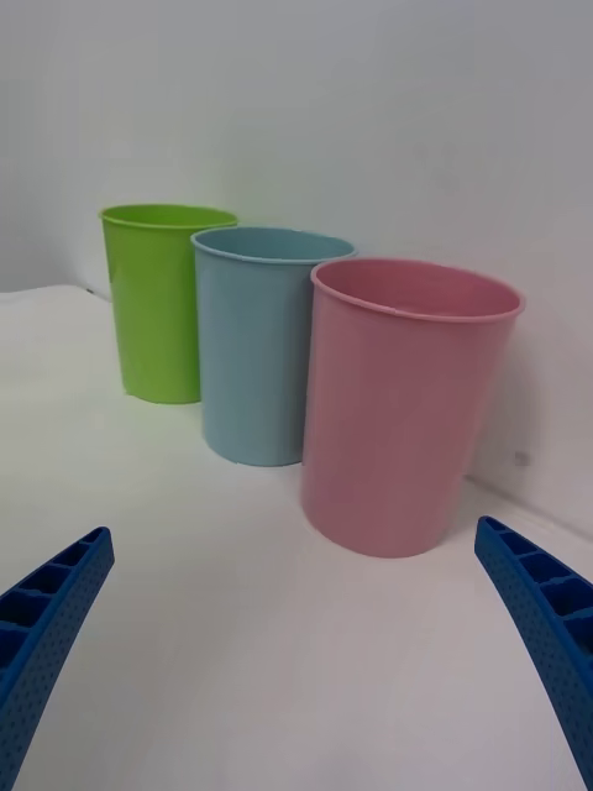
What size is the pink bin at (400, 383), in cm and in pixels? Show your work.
Actual size ≈ 26.4 cm
Edge pixels: (405, 555), (418, 262)
Size in pixels = √((418 − 405)² + (555 − 262)²) = 293 px
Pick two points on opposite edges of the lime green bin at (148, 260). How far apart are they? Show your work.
Actual size ≈ 26.5 cm
Edge pixels: (160, 401), (169, 205)
Size in pixels = √((169 − 160)² + (401 − 205)²) = 196 px
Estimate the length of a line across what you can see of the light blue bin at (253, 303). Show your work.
Actual size ≈ 26.6 cm
Edge pixels: (237, 462), (276, 229)
Size in pixels = √((276 − 237)² + (462 − 229)²) = 236 px
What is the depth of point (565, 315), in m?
0.420
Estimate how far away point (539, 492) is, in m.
0.487
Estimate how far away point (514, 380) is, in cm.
46.8
